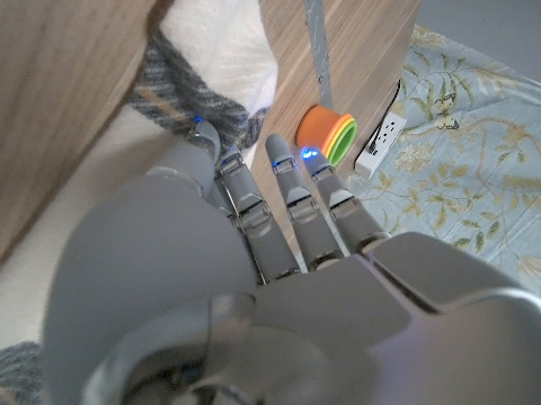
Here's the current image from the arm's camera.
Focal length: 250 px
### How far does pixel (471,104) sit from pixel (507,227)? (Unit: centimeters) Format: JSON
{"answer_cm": 28}

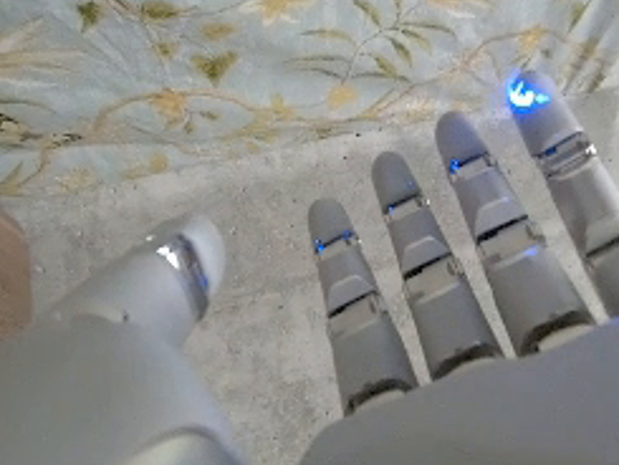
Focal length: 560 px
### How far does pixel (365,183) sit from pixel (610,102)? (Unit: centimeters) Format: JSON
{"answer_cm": 43}

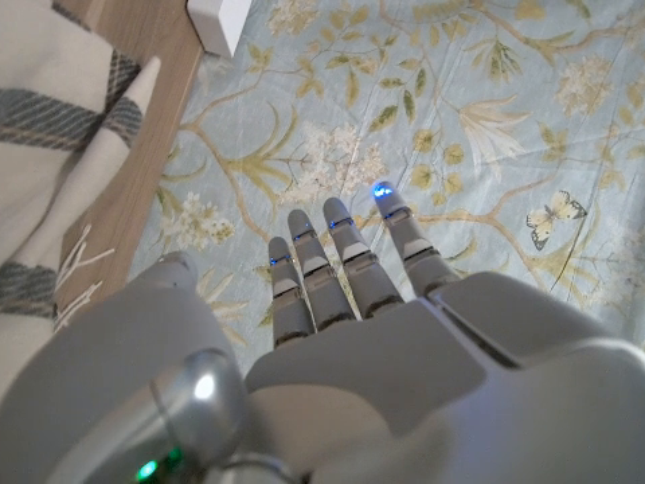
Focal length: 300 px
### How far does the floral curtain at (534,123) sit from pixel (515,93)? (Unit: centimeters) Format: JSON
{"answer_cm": 5}

